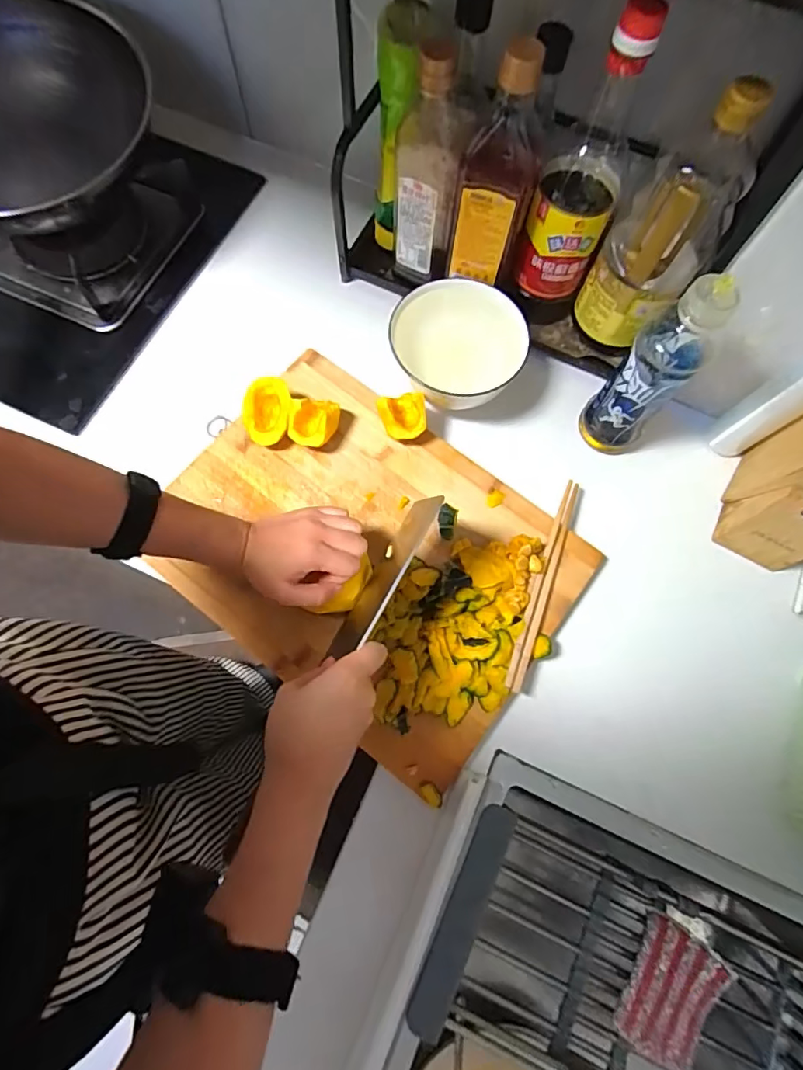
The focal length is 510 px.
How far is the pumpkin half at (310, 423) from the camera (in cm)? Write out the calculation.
Edges: (288, 422), (339, 422)
Actual size ≈ 5.7 cm
Apparent size = 339 − 288 = 51 px
Distance = focal length × actual size / apparent size = 510 × 5.7 / 51 = 57.0 cm
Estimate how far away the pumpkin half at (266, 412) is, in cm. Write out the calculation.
Edges: (266, 376), (266, 447)
Actual size ≈ 7.8 cm
Apparent size = 447 − 376 = 71 px
Distance = focal length × actual size / apparent size = 510 × 7.8 / 71 = 56.0 cm
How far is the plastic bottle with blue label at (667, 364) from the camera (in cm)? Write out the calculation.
Edges: (734, 280), (586, 442)
Actual size ≈ 21.5 cm
Apparent size = √((734 − 586)² + (442 − 280)²) = 219 px
Distance = focal length × actual size / apparent size = 510 × 21.5 / 219 = 50.1 cm
